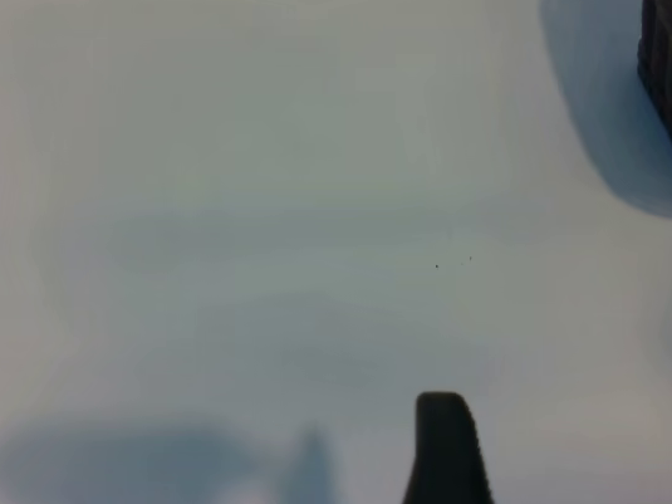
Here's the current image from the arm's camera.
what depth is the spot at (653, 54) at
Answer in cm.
I'd estimate 38.6 cm.
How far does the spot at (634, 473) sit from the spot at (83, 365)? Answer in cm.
About 25.7 cm apart.
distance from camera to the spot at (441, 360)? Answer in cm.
31.9 cm, roughly.
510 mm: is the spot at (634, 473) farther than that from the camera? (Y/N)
N.
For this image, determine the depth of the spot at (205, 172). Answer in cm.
36.5 cm or so.
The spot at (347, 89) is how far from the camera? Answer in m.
About 0.400 m from the camera.
